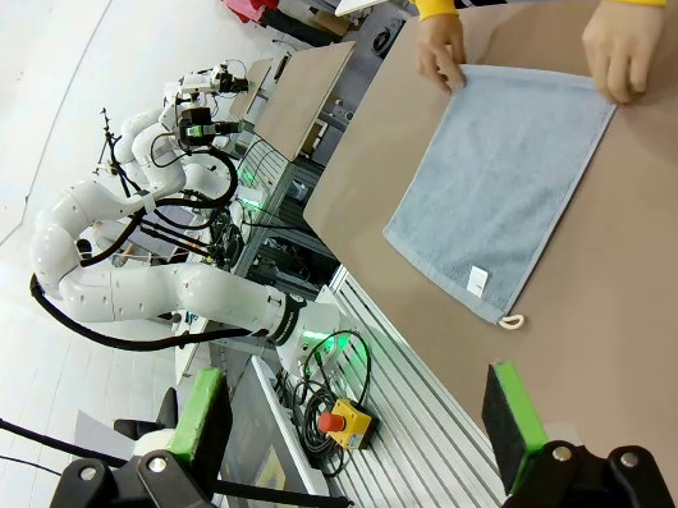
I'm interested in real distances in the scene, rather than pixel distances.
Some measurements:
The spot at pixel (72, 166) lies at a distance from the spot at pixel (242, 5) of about 258.4cm.
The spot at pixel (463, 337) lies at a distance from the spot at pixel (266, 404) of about 72.8cm.
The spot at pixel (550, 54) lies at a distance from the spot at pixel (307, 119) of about 156.2cm.
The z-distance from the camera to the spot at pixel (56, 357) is 324.9cm.
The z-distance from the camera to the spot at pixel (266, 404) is 114.4cm.
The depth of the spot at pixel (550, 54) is 60.0cm.
